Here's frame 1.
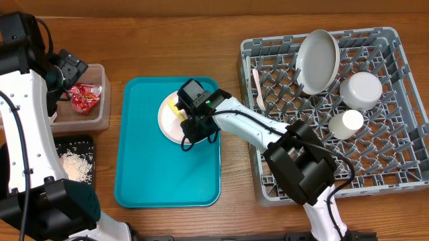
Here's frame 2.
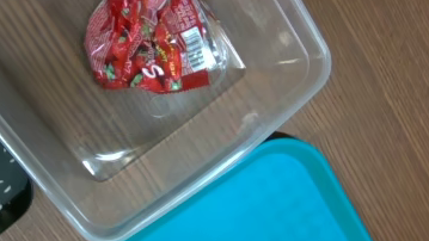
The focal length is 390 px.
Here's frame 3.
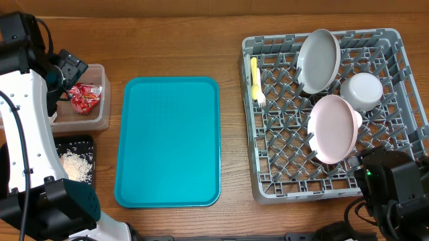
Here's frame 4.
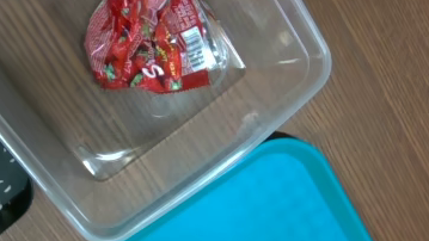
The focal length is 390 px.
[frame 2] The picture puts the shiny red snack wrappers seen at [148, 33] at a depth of 285 mm.
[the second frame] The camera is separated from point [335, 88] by 370 mm.
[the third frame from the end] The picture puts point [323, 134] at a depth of 371 mm.
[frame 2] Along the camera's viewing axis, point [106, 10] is 286 mm out.
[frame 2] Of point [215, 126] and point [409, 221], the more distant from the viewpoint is point [409, 221].
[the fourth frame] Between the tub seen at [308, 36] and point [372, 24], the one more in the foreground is the tub seen at [308, 36].
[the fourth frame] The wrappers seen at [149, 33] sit 285 mm from the camera.
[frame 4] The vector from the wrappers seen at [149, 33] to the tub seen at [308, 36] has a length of 111 mm.
